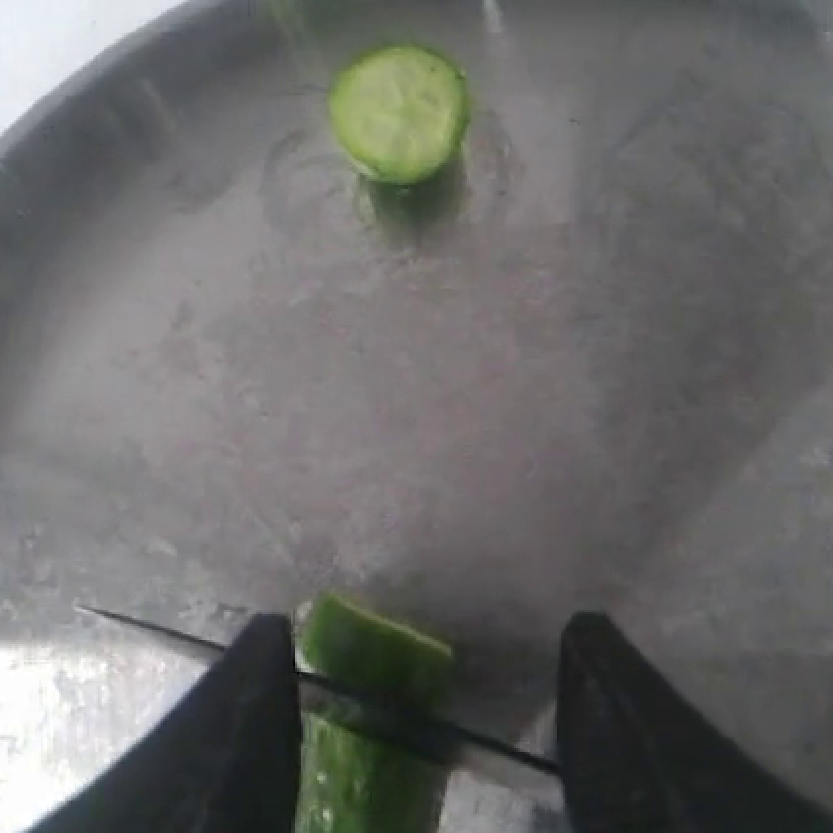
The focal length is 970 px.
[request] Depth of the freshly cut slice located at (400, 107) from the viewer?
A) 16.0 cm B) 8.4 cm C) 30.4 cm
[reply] A
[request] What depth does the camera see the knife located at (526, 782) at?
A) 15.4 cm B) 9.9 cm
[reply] A
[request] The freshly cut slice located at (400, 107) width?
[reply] 2.3 cm.
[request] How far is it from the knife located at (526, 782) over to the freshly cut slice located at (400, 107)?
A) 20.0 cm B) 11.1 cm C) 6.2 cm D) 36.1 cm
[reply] B
